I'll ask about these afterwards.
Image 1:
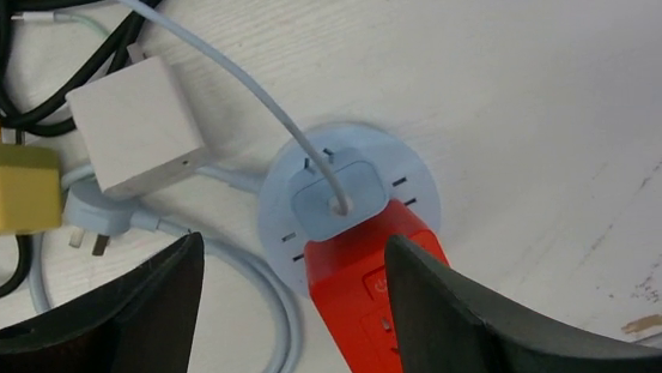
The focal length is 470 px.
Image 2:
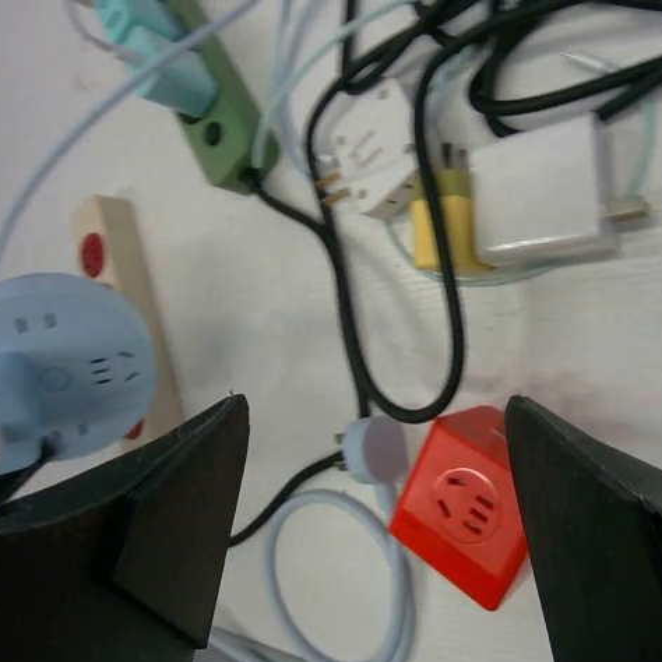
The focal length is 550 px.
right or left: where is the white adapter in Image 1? Left.
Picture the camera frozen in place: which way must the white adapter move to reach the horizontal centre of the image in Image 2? Left.
